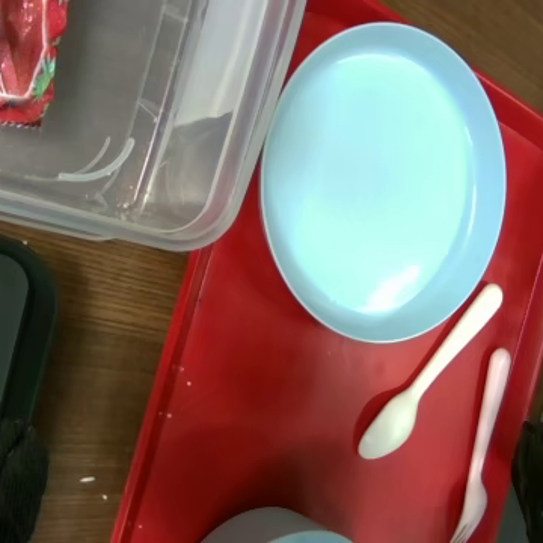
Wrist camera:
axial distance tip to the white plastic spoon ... 20.1 centimetres.
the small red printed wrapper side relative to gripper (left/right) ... Left.
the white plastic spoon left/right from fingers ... 10.4 centimetres to the right.
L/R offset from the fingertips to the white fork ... 15.6 centimetres to the right.
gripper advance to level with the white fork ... 20.9 centimetres.
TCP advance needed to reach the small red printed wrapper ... 14.2 centimetres.
